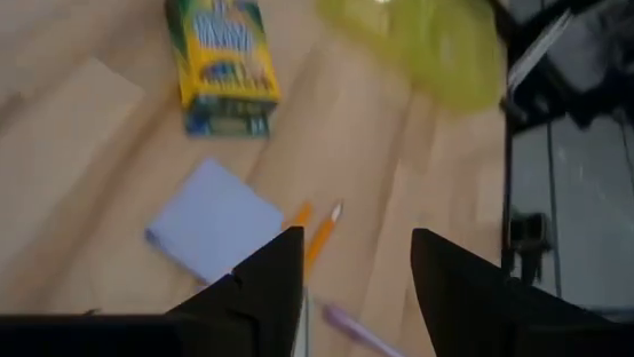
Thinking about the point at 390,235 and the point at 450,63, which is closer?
the point at 390,235

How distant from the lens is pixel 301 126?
1.137ft

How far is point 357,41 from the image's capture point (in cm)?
44.0

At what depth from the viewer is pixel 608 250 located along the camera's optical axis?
3000 millimetres

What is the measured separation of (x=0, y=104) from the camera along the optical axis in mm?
221

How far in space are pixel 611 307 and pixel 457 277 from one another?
3559 millimetres

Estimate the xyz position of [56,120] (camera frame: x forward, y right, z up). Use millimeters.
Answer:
(234, -161, 36)

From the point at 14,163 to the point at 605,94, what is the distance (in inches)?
37.25

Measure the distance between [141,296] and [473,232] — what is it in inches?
14.68

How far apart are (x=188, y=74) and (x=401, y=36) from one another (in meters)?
0.324

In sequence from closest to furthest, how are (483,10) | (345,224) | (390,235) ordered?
(345,224), (390,235), (483,10)

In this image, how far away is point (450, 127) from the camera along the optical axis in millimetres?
497

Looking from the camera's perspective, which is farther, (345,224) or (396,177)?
(396,177)

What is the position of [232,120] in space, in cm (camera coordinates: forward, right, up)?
(30.6, -6.8, 4.7)

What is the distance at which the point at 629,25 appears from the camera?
4447 mm

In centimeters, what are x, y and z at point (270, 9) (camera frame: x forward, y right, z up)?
(37.4, -4.6, 16.9)

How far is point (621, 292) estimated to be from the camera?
2891 millimetres

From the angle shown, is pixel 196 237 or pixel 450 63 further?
pixel 450 63

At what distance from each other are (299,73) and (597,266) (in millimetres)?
3377

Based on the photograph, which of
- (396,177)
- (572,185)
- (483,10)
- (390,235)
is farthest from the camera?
(572,185)

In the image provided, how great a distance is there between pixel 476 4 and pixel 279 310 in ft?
2.508

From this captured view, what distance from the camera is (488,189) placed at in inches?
19.76

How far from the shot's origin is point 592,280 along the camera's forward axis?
2.656 m
